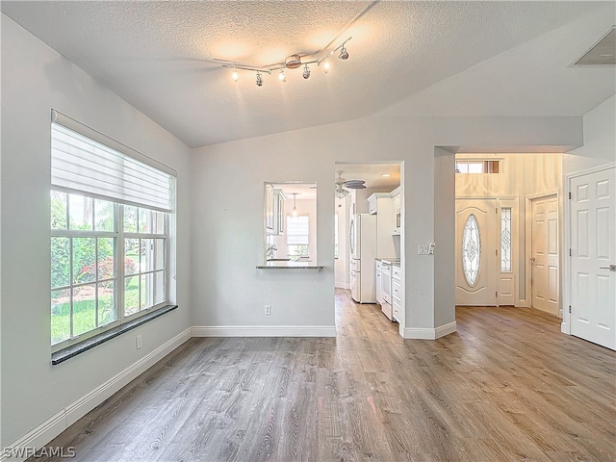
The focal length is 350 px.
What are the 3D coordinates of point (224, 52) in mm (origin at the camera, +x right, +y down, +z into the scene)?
(-600, -1286, 2527)

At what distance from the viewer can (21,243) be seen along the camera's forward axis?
77.0 inches

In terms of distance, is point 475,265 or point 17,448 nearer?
point 17,448

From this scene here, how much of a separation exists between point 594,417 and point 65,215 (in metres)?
3.92

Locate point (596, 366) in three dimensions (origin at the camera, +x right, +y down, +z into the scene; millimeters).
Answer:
(2858, 1341, 3479)

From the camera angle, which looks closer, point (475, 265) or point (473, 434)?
point (473, 434)

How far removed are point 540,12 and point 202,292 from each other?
14.4 ft

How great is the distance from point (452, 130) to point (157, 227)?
374cm

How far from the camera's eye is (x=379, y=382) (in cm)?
305

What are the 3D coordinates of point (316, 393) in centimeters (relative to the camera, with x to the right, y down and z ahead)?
(7, 130, 282)

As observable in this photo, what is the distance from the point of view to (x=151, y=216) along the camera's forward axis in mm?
3678

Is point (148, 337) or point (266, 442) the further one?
point (148, 337)

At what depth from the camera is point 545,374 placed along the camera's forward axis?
3256 mm

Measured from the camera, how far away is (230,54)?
256cm

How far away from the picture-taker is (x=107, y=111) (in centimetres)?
275

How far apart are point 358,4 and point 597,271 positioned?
420 centimetres

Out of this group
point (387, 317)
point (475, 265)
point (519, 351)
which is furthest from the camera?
point (475, 265)

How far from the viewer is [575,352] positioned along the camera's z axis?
392cm

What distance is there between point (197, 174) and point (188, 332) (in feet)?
6.59

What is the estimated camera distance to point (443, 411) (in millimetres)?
2527

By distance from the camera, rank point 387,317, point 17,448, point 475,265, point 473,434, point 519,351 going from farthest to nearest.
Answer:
point 475,265
point 387,317
point 519,351
point 473,434
point 17,448

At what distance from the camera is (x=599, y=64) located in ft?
11.6

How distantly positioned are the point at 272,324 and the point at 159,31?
3.39 metres
